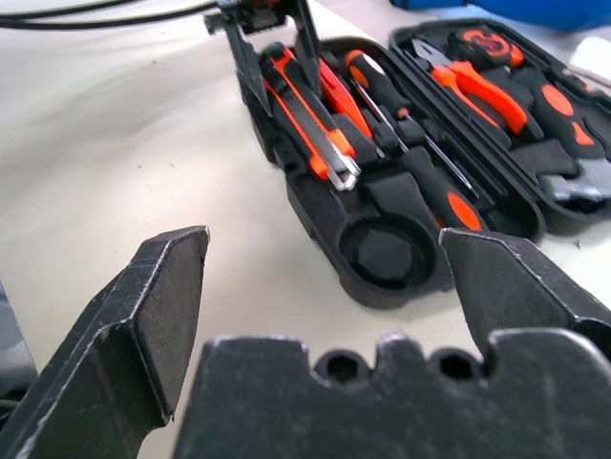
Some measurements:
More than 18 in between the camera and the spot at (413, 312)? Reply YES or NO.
NO
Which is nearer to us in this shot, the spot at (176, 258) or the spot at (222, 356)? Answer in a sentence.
Between the spot at (176, 258) and the spot at (222, 356), the one more in the foreground is the spot at (222, 356).
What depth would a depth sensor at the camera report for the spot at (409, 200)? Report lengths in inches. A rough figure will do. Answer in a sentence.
Along the camera's viewing axis, the spot at (409, 200) is 8 in out.
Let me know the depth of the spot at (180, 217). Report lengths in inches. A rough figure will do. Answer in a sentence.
The camera sees the spot at (180, 217) at a depth of 9 in.
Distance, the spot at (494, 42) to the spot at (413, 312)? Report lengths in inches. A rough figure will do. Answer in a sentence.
A straight line from the spot at (494, 42) to the spot at (413, 312) would be 10 in long.
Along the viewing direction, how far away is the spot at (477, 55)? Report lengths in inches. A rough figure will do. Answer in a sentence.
The distance between the camera and the spot at (477, 55) comes out to 12 in.
